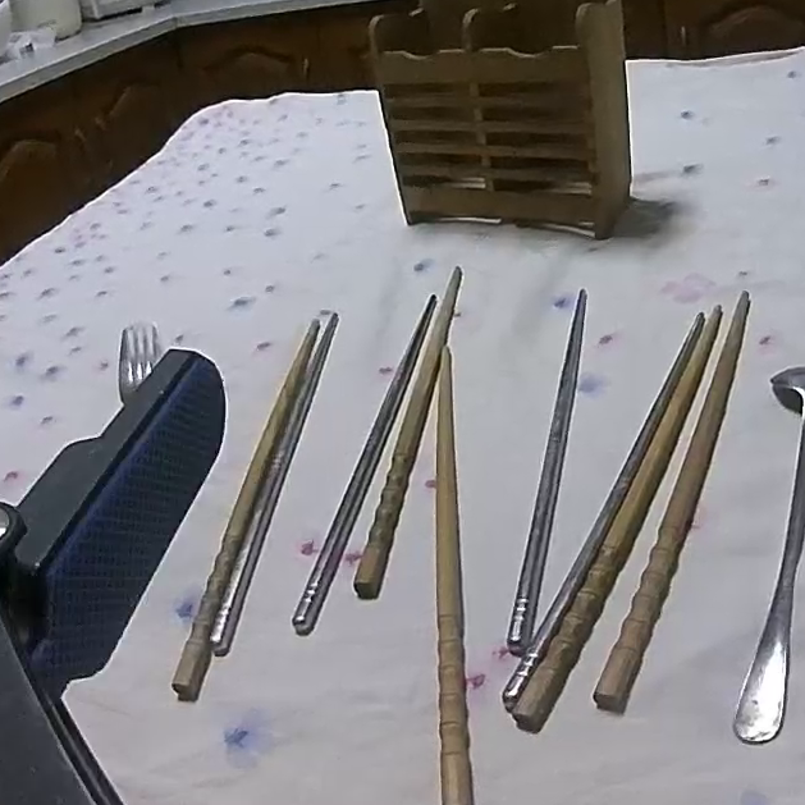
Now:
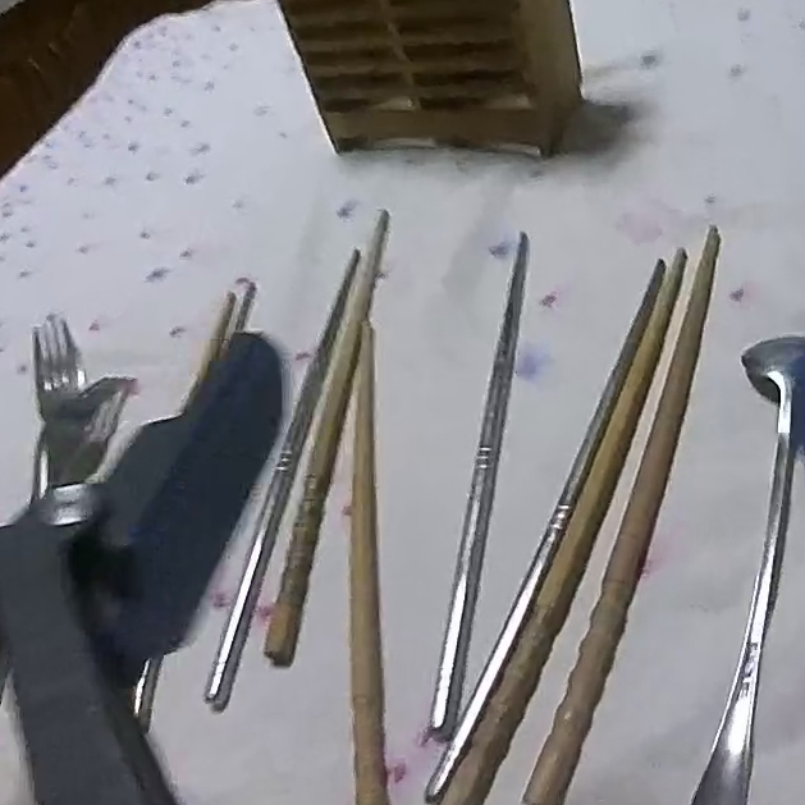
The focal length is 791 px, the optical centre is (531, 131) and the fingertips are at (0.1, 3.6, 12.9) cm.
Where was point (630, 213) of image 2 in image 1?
[673, 282]
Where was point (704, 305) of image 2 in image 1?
[738, 346]
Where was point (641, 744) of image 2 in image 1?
[693, 653]
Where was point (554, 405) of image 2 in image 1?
[611, 412]
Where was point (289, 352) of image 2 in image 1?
[370, 369]
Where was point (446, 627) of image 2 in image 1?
[522, 567]
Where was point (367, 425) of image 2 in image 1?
[447, 422]
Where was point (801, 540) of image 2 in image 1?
out of view
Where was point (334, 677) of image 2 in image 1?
[418, 607]
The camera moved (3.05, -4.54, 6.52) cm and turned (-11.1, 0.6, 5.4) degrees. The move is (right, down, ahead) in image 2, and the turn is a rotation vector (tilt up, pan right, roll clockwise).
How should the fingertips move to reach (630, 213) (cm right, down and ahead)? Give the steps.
Match in image 1: (673, 282)
Lens distortion: small
With the camera's turn undone = (673, 282) rotated by (11.1, -0.6, -5.4) degrees = (668, 114)
Parallax in y = 114 - 213 = -99 px
Pixels from centre = 114 - 131 = -17 px
Depth = (focal length * move down - pixels from centre * move ahead) / parallax = (791 * (-4.54) - (-17) * 6.52) / (-99) = (-3591.14 - (-110.84)) / (-99) = -3480.3 / (-99) = 35.2 cm
Right of the camera = (x - centre x) * depth / focal length = (630 - 531) * 35.2 / 791 = 4.4 cm
Down from the camera = (y - centre y) * depth / focal length = (213 - 131) * 35.2 / 791 = 3.6 cm
From the fingertips = (right, down, depth) - fingertips = (4.4, 3.6, 35.2) - (0.1, 3.6, 12.9) = (4.3, 0.0, 22.3) cm
Between the fingers? no
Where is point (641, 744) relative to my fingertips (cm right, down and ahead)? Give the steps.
Match in image 1: (693, 653)
Lens distortion: too large to triangulate
Depth by eye ≈ 15.3 cm
Right of the camera ≈ 2.8 cm
Down from the camera ≈ 15.4 cm
From the fingertips = (right, down, depth) - fingertips = (2.8, 15.4, 15.3) - (0.1, 3.6, 12.9) = (2.7, 11.8, 2.4) cm
Between the fingers? no
